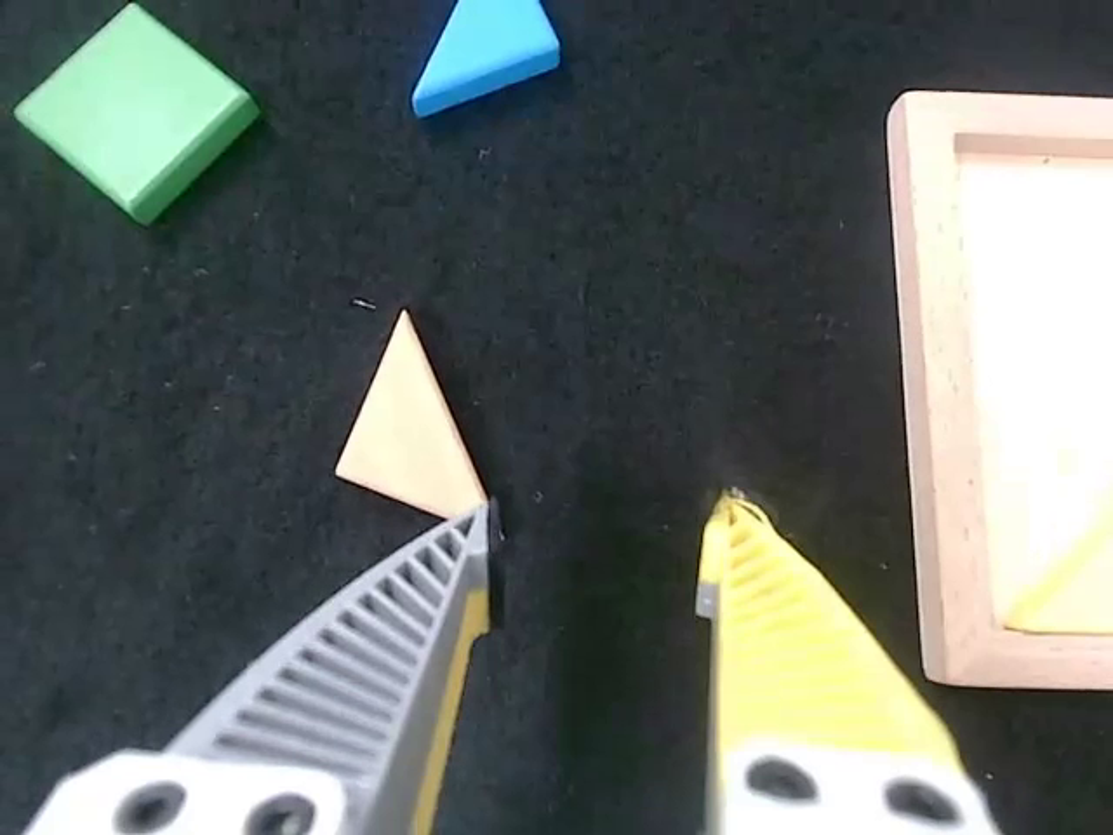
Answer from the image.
Would a 0.06 m slot accommodate the green square @ (136,112) widthwise?
Answer:
yes
How far into the scene is the green square @ (136,112), counting from the camera, in m? No need to be exact. Reply in plain English.
Answer:
I'd say 0.16 m.
